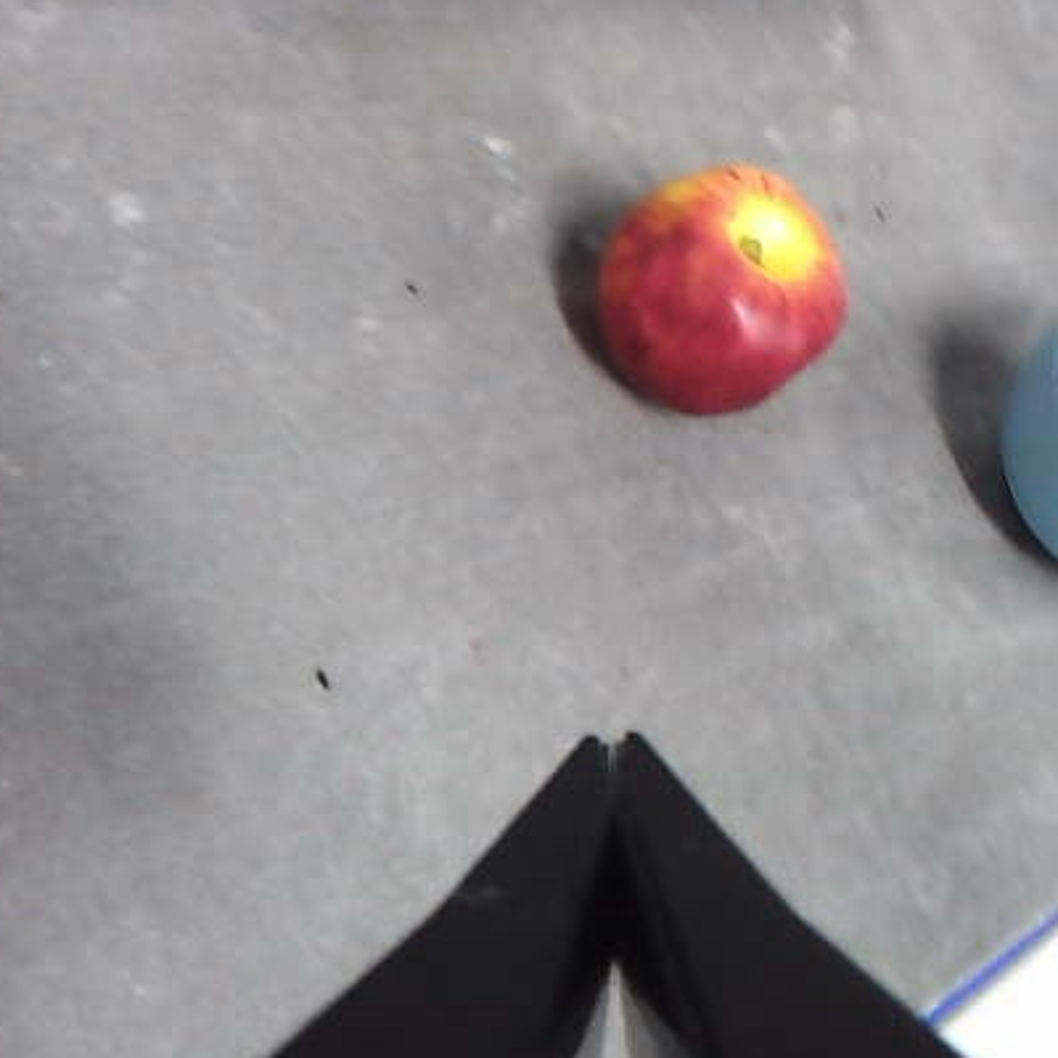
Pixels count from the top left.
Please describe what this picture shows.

A black two-fingered gripper points towards a red and yellow apple on a worn grey surface, with part of a rounded blue object visible at the right edge.

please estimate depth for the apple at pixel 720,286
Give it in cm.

35.7 cm.

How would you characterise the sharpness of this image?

Somewhat soft and slightly blurred.

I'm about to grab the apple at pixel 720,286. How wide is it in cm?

8.1 cm.

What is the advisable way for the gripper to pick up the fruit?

Grasp it gently around its sides.

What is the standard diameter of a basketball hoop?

A standard basketball hoop has an inner diameter of 18 inches, or about 46 centimetres.

